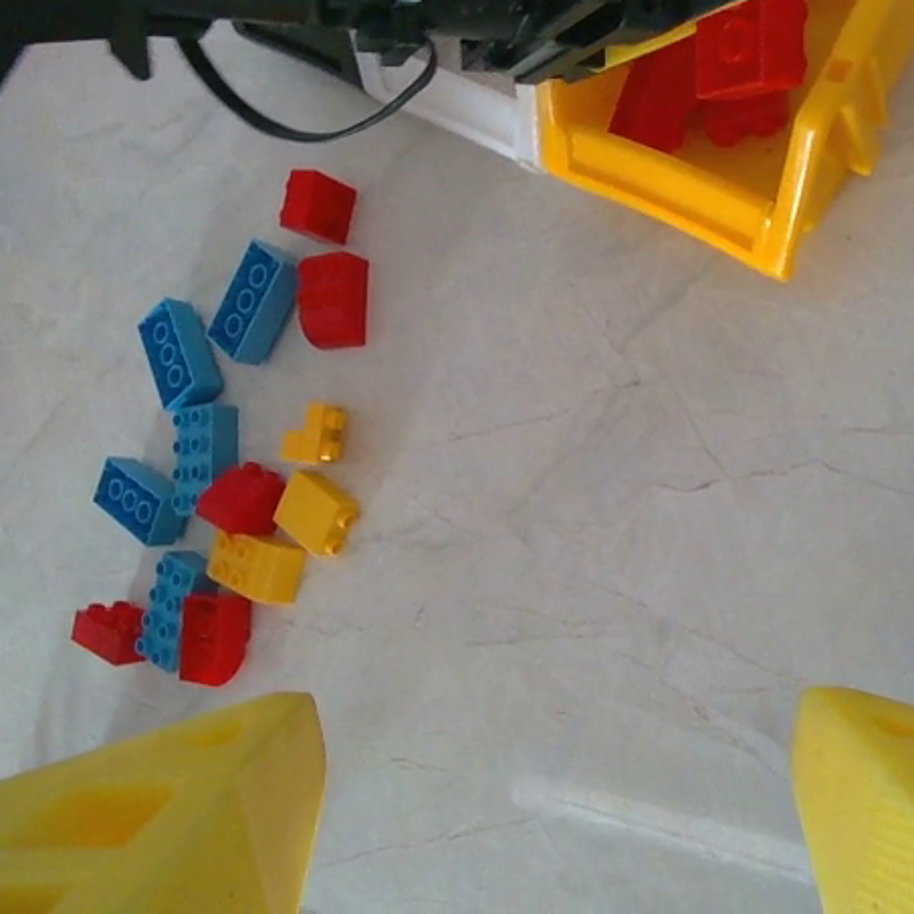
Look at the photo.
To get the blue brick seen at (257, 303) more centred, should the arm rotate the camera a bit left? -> yes
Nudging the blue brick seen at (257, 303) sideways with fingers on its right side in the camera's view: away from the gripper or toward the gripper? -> away from the gripper
